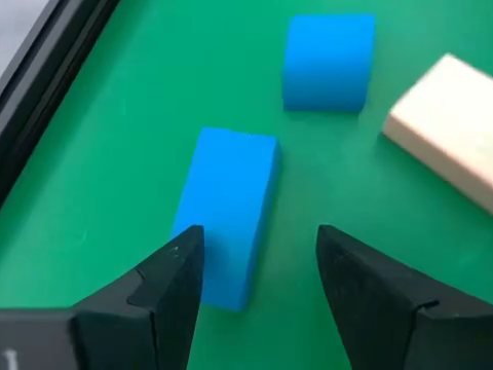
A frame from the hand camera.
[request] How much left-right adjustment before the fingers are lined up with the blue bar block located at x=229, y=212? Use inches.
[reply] Left: 0.4 inches.
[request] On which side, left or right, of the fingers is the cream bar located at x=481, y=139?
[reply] Right.
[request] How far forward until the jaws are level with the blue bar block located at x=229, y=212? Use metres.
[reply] 0.005 metres.
